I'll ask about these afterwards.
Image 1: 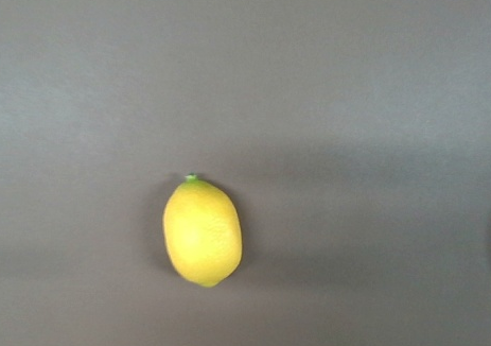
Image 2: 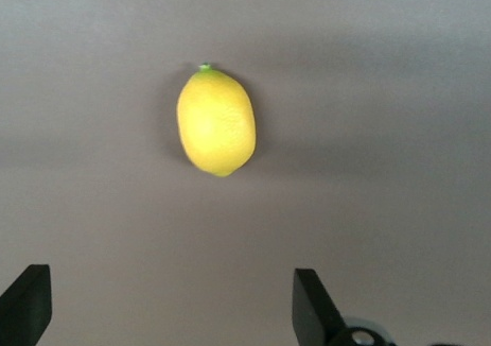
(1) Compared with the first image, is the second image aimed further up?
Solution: no
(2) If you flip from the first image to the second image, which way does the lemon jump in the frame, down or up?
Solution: up
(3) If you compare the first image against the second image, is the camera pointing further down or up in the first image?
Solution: up
